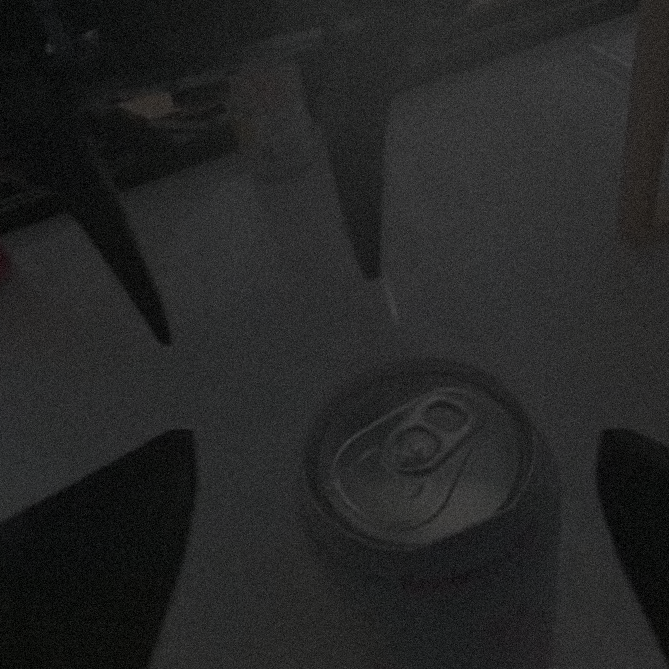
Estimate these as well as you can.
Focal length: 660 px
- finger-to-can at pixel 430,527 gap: 32 mm
